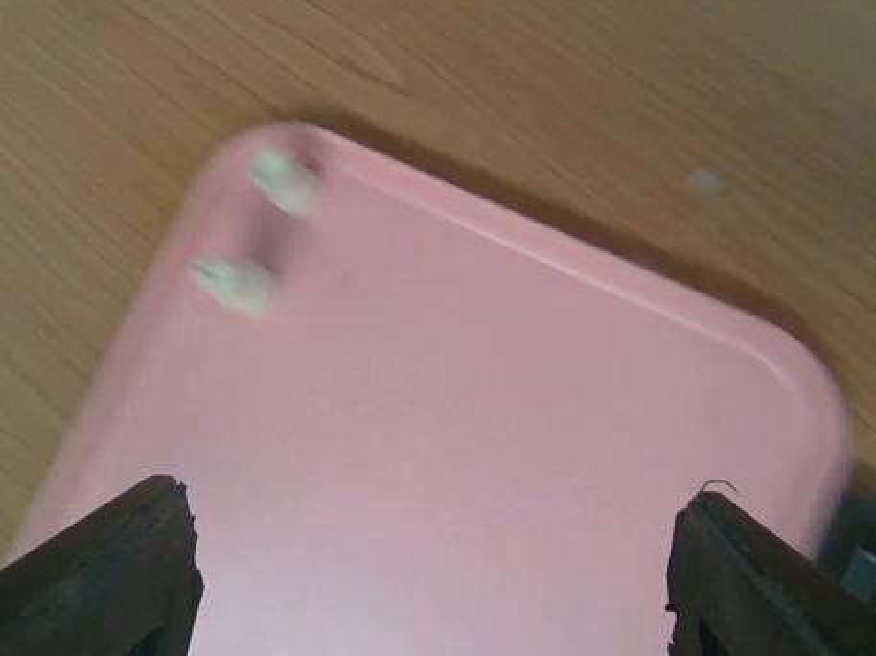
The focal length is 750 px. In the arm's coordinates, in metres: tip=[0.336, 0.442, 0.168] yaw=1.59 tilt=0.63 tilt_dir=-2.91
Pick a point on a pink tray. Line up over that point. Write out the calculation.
Pink tray: pixel (439, 459)
Where the gripper would land: (509, 445)
Offset right in the picture ≈ -0.022 m
Offset up in the picture ≈ -0.006 m
Picture right, in the arm's axes = (cos(yaw), sin(yaw)) = (cos(1.59), sin(1.59)) = (-0.019, 1.000)
Picture up, in the arm's axes = (-sin(yaw), cos(yaw)) = (-1.000, -0.019)
Move = offset right × picture right + offset up × picture up = -0.022 × (-0.019, 1.000) + (-0.006) × (-1.000, -0.019) = (0.006, -0.022) m
Target = tip + move = (0.336, 0.442) + (0.006, -0.022) = (0.342, 0.420) m
Length of the move = √(0.006² + (-0.022)²) = 0.023 m
Already lined up (within 0.02 m)? 0.023 ≥ 0.02, so no
